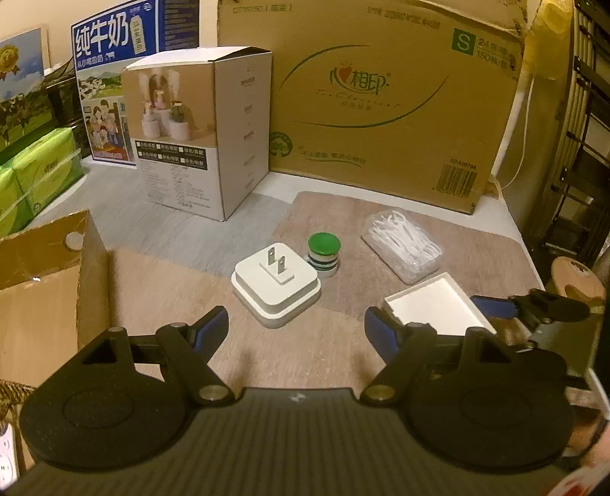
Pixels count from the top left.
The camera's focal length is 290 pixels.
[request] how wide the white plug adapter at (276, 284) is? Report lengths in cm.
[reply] roughly 6.3 centimeters
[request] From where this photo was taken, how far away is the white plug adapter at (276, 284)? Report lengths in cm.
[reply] Depth: 22.5 centimeters.
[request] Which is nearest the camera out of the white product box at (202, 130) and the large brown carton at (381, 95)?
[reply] The white product box is in front.
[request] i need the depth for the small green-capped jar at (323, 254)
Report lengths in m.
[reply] 0.253 meters or so.
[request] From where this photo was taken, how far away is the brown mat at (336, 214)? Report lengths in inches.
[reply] About 13.5 inches from the camera.
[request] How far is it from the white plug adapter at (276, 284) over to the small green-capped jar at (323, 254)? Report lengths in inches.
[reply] About 2.1 inches apart.
